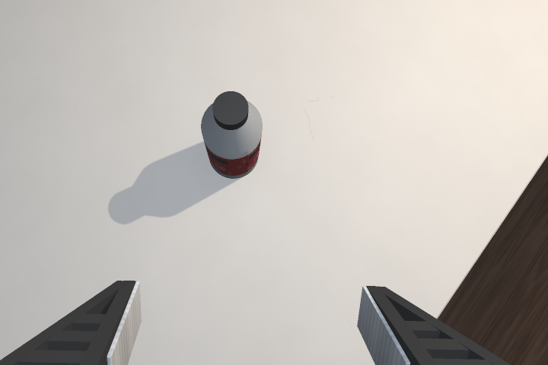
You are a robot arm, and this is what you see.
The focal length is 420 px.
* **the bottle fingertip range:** 275 millimeters
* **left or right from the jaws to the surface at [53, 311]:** left
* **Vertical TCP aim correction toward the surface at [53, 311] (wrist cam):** down
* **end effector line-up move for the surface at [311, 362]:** right by 82 millimeters and down by 251 millimeters
